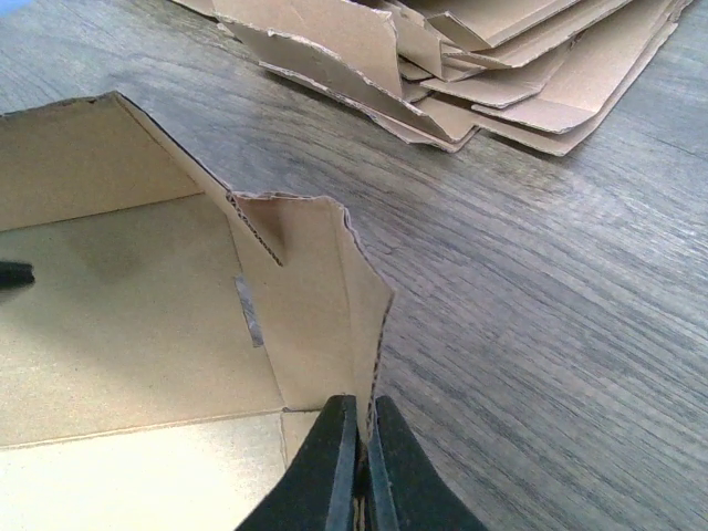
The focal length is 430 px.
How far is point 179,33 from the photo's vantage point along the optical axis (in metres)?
0.393

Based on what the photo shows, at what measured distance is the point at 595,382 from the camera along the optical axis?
0.617 ft

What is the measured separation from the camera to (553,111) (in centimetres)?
26.0

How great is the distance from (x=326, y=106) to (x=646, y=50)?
0.226 metres

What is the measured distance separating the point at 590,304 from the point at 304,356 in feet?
0.469

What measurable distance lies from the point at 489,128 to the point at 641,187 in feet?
0.299

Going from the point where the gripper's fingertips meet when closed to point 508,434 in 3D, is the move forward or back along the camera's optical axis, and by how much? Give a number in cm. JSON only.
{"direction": "forward", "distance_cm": 8.5}

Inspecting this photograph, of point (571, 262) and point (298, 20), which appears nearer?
point (571, 262)

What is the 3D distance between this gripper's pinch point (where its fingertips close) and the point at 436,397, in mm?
106

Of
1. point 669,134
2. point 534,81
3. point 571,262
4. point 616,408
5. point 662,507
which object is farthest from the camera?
point 534,81

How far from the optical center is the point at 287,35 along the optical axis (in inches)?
9.86

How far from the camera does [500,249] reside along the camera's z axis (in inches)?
9.06

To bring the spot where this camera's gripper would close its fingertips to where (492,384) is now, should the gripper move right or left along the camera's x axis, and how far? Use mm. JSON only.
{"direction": "right", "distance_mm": 62}

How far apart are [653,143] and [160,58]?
1.257 feet

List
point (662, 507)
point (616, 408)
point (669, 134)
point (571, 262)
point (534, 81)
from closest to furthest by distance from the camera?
1. point (662, 507)
2. point (616, 408)
3. point (571, 262)
4. point (669, 134)
5. point (534, 81)

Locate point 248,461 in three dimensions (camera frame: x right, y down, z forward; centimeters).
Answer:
(-4.2, 7.9, 17.2)

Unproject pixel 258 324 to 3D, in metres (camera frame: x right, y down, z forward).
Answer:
(-0.036, 0.023, 0.166)

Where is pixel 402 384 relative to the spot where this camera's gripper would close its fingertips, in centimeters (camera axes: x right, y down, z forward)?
(2.1, 2.0, 10.2)

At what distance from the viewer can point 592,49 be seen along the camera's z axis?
11.73 inches

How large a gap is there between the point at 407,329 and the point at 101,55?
1.248 ft

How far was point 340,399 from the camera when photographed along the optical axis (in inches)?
3.51

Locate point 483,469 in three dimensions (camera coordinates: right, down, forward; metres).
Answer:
(0.054, 0.083, 0.174)

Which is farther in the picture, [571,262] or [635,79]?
[635,79]

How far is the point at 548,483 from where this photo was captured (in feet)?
0.555

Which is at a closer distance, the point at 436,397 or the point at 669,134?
the point at 436,397

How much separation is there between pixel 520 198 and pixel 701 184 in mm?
99

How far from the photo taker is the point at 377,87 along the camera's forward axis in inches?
8.95
